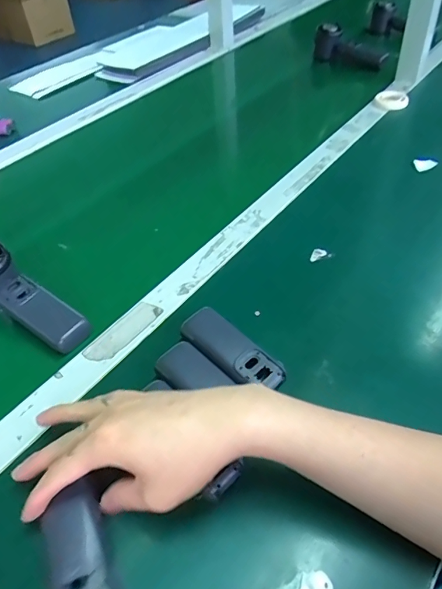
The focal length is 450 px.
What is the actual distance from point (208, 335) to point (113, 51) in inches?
33.79

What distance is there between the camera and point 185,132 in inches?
43.28

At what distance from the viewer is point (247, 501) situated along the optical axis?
330 millimetres

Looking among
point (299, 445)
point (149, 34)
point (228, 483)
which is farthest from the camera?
point (149, 34)

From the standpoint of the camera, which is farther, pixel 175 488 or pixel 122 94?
pixel 122 94

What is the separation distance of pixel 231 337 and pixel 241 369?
37 millimetres

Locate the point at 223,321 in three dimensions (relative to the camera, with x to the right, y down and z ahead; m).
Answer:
(0.003, 0.026, 0.434)

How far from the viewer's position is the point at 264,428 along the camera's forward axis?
0.28 meters

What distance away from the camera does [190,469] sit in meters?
0.28

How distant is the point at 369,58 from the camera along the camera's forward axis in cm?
87.0

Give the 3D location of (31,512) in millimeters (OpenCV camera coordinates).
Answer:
(-131, 150, 308)

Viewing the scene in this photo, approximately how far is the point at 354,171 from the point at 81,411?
1.619ft

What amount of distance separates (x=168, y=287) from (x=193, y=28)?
31.56 inches

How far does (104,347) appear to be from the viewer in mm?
442

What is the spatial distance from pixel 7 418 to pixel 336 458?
0.28 metres

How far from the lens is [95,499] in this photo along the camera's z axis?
1.070 ft

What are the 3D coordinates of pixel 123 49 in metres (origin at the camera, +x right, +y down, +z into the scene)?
(-0.220, -0.552, 1.005)

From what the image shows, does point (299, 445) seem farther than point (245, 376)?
No

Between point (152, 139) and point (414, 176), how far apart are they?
63.2 centimetres

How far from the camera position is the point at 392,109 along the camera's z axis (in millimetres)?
741

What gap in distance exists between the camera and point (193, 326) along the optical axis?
430 millimetres

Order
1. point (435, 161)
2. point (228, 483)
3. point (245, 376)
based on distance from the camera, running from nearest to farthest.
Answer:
point (228, 483)
point (245, 376)
point (435, 161)

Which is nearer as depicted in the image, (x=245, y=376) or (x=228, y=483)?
(x=228, y=483)
